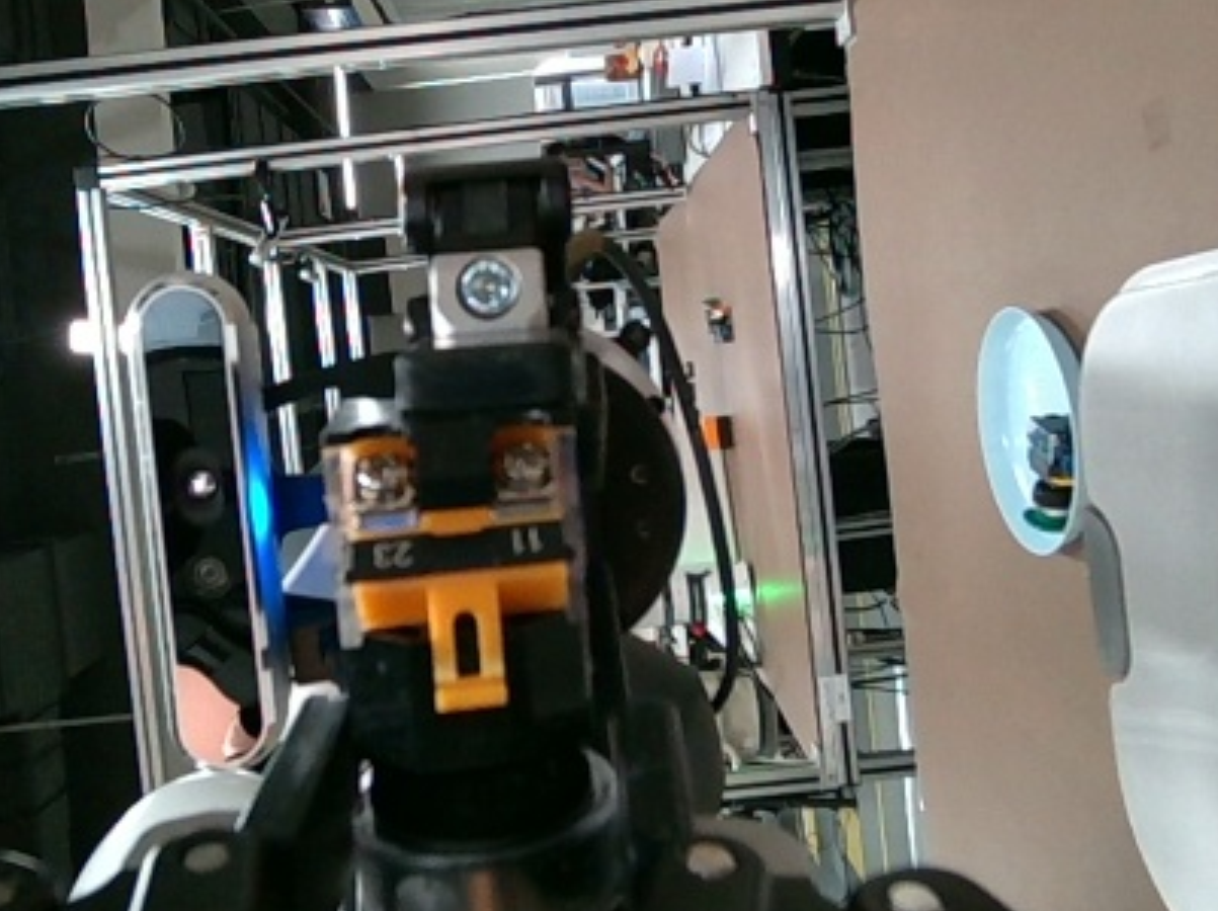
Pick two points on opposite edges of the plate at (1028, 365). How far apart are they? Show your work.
Real size ~ 18.0 cm
Opposite edges: (1024, 310), (1035, 553)
Apparent size = sqrt((1035 - 1024)**2 + (553 - 310)**2) = 243 px
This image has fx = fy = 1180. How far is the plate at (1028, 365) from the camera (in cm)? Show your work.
Distance = focal length * real size / apparent size = 1180 * 18.0 / 243 = 87.4 cm
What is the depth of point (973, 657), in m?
1.127
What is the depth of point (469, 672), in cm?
13.7
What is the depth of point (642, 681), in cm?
21.7
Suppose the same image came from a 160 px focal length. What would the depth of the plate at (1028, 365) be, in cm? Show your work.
Distance = focal length * real size / apparent size = 160 * 18.0 / 243 = 11.9 cm
